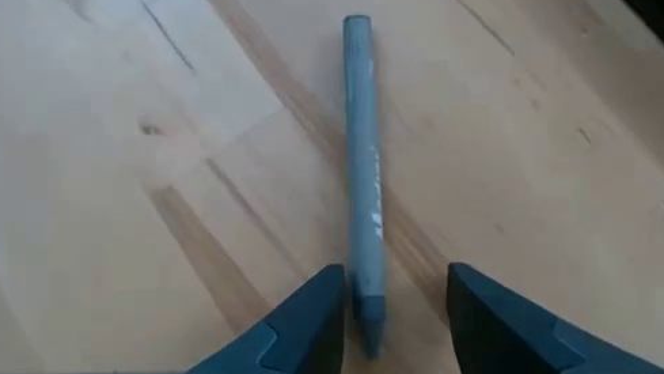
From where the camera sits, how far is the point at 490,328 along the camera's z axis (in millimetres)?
76

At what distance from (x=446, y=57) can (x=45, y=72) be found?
0.369 ft

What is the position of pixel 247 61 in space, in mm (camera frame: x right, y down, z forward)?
(-23, -35, 126)

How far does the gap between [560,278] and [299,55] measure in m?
0.091

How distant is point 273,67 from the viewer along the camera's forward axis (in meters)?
0.125

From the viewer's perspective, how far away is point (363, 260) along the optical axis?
0.105 metres

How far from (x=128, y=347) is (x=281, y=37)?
9.1cm

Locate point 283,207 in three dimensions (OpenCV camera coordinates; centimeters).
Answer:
(-1.2, 0.5, 11.6)

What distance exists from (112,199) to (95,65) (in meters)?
0.039

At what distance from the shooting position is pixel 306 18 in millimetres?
128

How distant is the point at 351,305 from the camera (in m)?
0.109

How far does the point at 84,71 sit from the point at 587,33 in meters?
0.142

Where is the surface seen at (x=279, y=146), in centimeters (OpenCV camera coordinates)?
(-1.4, -1.1, 12.0)

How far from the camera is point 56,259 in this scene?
11.7 centimetres

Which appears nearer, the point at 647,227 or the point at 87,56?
the point at 647,227

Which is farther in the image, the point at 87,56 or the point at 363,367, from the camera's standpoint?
the point at 87,56

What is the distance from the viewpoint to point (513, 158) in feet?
0.374

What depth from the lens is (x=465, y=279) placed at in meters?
0.092

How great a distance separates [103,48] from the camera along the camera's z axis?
0.130m

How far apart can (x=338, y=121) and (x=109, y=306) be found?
0.076 m
